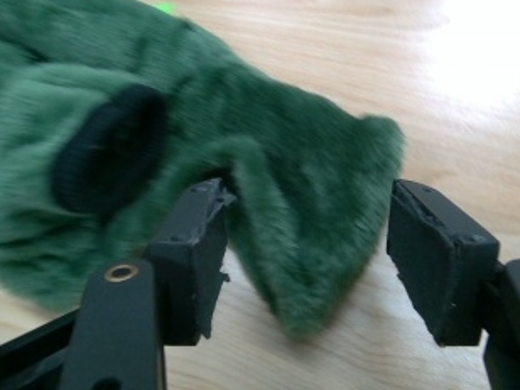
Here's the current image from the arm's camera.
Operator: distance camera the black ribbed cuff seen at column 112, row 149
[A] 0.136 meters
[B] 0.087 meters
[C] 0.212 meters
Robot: [A]
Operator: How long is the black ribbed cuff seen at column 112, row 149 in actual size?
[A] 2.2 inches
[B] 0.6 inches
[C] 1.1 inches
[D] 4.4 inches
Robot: [A]
